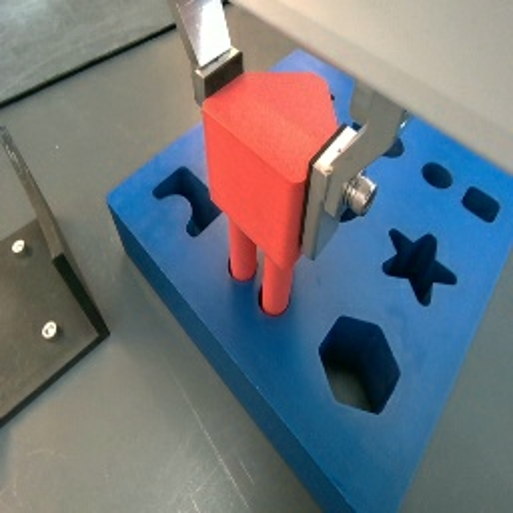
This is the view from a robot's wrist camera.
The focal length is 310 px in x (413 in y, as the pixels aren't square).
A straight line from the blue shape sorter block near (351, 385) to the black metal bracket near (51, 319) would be 21.8 centimeters long.
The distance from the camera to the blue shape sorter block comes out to 21.1 centimeters.
